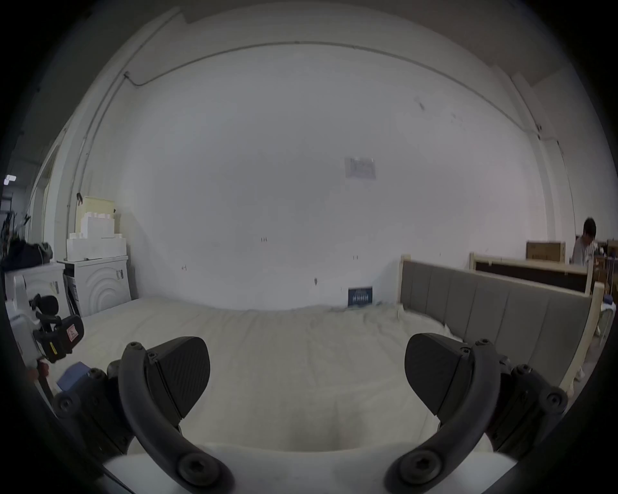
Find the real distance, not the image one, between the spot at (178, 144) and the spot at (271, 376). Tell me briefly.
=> 1.747m or so.
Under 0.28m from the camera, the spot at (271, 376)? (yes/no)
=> no
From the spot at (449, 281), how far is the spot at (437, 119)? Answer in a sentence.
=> It's about 1.645m.
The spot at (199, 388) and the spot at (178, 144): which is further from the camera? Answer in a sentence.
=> The spot at (178, 144) is further.
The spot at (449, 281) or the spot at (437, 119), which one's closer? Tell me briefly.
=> The spot at (449, 281), it seems.
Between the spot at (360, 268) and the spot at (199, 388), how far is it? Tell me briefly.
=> Approximately 1.219m.
